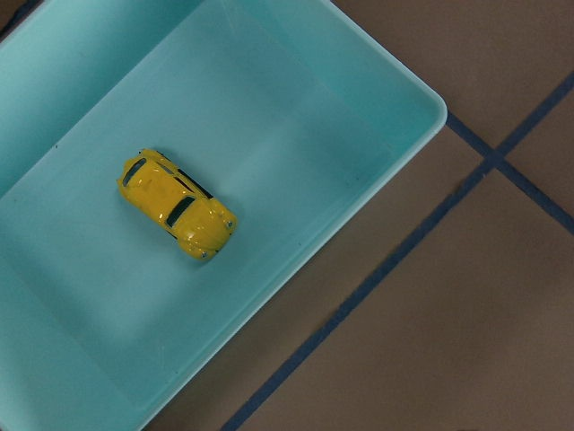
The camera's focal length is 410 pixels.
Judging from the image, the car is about 10.4cm long.
